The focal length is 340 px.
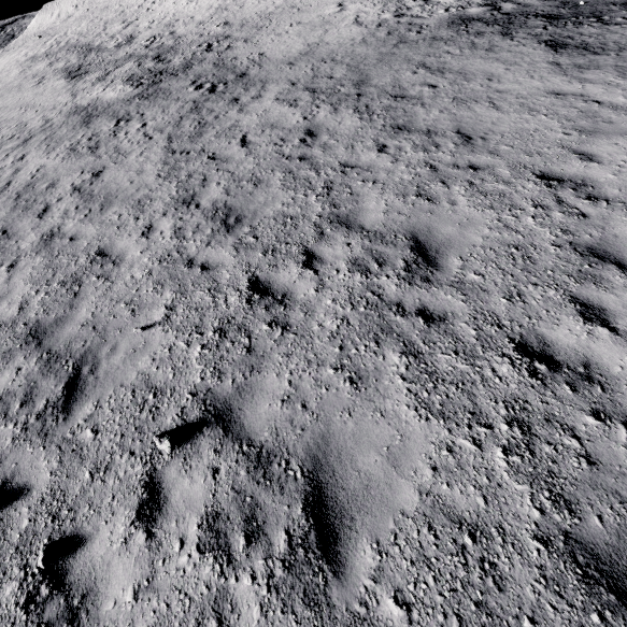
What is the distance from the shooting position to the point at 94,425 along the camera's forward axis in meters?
4.74

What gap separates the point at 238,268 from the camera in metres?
6.30

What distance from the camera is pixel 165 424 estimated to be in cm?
454

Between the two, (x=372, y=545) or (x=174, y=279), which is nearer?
(x=372, y=545)

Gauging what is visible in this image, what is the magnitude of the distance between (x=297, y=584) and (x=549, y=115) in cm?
1021

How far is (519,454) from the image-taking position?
352 cm

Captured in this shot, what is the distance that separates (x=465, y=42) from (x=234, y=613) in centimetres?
1703

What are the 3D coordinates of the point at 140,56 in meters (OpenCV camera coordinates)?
(-11.13, -16.58, 21.84)

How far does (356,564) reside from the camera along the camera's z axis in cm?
322

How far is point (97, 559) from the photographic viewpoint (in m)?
3.69

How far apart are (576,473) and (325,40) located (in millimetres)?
19644

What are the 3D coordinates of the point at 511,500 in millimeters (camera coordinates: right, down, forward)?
(1884, 1771, 3293)

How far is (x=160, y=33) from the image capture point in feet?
82.0

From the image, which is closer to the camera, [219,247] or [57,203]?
[219,247]

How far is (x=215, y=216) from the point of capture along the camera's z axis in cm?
760

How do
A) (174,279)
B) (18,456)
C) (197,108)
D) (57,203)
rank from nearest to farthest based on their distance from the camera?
(18,456), (174,279), (57,203), (197,108)

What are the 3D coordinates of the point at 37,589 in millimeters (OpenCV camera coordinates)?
(-2775, 2772, 3622)

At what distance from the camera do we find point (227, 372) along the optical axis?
4.86 meters

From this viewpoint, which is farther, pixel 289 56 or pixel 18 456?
pixel 289 56

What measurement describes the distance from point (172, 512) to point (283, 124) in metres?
10.3

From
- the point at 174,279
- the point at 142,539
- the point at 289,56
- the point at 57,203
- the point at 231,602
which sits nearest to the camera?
the point at 231,602

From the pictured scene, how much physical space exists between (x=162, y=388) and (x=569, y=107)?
1060 cm

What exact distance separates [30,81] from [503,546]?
35.8m
